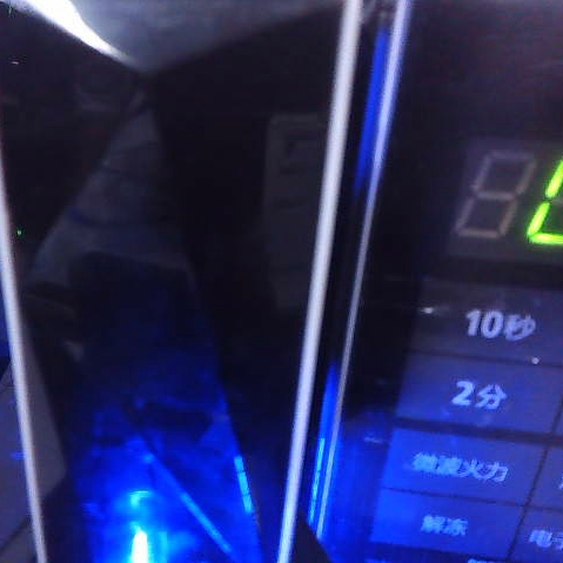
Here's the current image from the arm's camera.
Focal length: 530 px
- Approach-axis distance from fingertips to the display near column 543, row 199, please. In millimeters, please.
- roughly 17 millimetres
- left or right of the gripper, the display near column 543, row 199?
- right
